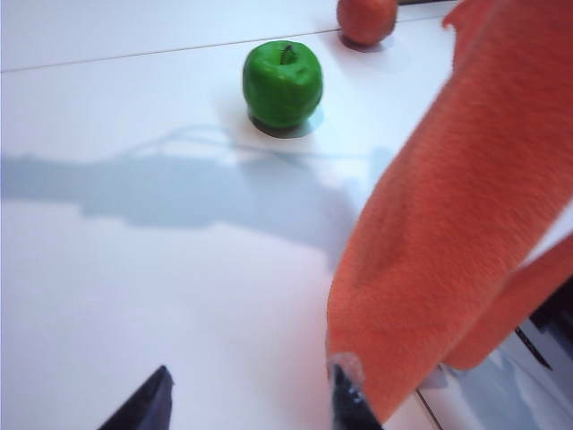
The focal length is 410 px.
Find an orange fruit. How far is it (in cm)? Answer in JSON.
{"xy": [366, 18], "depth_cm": 47.7}
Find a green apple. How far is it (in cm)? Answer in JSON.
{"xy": [281, 81], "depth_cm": 37.1}
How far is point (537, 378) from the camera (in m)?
0.304
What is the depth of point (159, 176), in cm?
37.4
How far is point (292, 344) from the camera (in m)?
0.304
